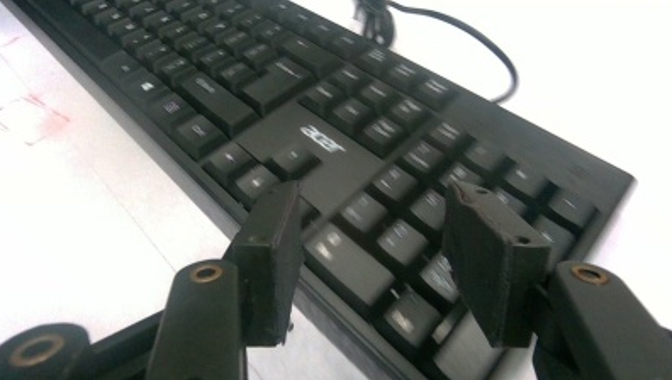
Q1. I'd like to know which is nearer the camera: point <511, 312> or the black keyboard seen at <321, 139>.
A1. Point <511, 312>.

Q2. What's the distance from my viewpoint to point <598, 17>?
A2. 10.7 inches.

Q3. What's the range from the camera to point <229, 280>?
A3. 2.6 inches.

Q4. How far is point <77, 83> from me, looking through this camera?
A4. 8.9 inches.

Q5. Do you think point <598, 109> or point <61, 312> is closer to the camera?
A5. Point <61, 312>.

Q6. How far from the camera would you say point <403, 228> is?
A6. 5.4 inches.

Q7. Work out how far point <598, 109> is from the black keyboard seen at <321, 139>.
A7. 6.4 inches.

